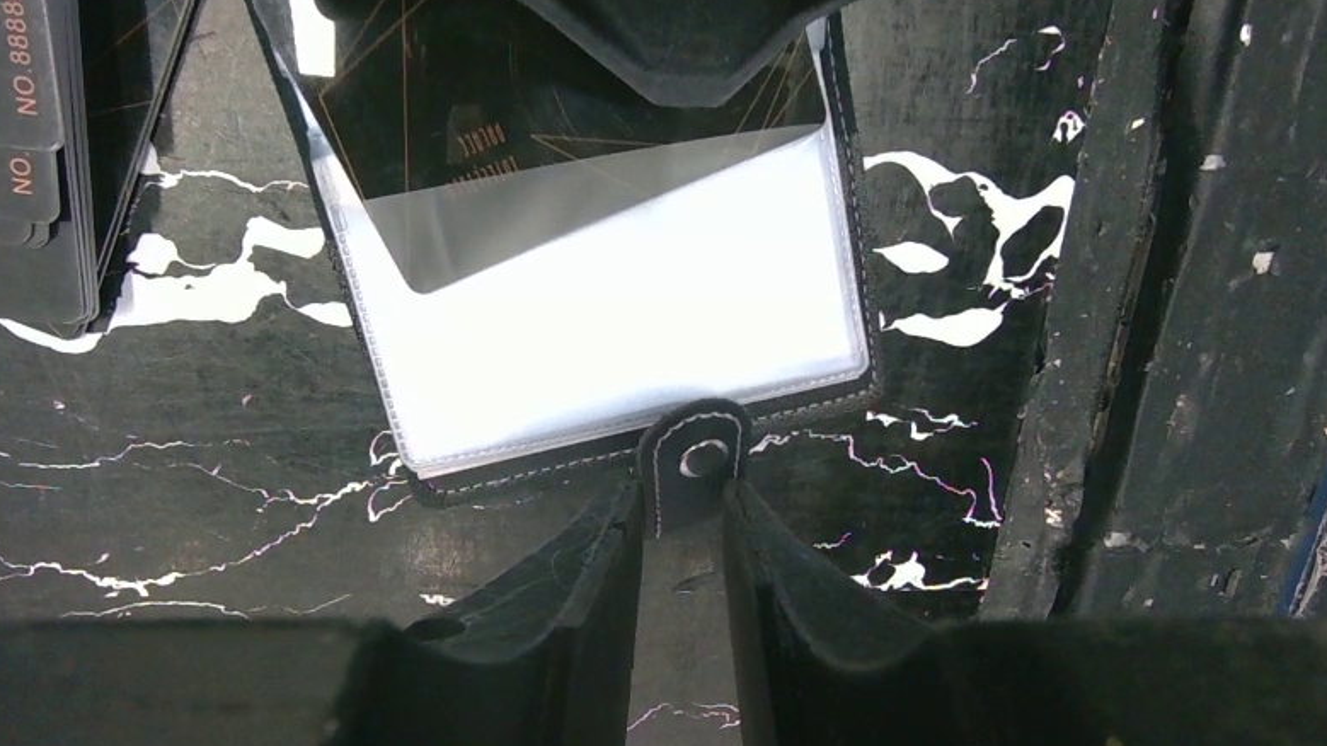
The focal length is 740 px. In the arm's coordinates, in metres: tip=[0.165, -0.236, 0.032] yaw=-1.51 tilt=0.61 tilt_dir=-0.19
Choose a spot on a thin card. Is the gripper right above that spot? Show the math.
Thin card: pixel (19, 169)
Spot straight below the gripper: (671, 474)
Error right in the image ~ -0.105 m
Error up in the image ~ 0.063 m
Image right, in the arm's axes = (cos(yaw), sin(yaw)) = (cos(-1.51), sin(-1.51)) = (0.061, -0.998)
Image up, in the arm's axes = (-sin(yaw), cos(yaw)) = (0.998, 0.061)
Move = error right * image right + error up * image up = -0.105 * (0.061, -0.998) + 0.063 * (0.998, 0.061) = (0.056, 0.109) m
New position = tip + move = (0.165, -0.236) + (0.056, 0.109) = (0.221, -0.127) m
Distance to move = sqrt(0.056**2 + 0.109**2) = 0.123 m
Lined up (within 0.02 m)? 0.123 >= 0.02, so no
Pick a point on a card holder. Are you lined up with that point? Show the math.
Card holder: pixel (600, 283)
Spot straight below the gripper: (671, 474)
Error right in the image ~ -0.014 m
Error up in the image ~ 0.042 m
Image right, in the arm's axes = (cos(yaw), sin(yaw)) = (cos(-1.51), sin(-1.51)) = (0.061, -0.998)
Image up, in the arm's axes = (-sin(yaw), cos(yaw)) = (0.998, 0.061)
Move = error right * image right + error up * image up = -0.014 * (0.061, -0.998) + 0.042 * (0.998, 0.061) = (0.041, 0.017) m
New position = tip + move = (0.165, -0.236) + (0.041, 0.017) = (0.206, -0.219) m
Distance to move = sqrt(0.041**2 + 0.017**2) = 0.044 m
Lined up (within 0.02 m)? 0.044 >= 0.02, so no
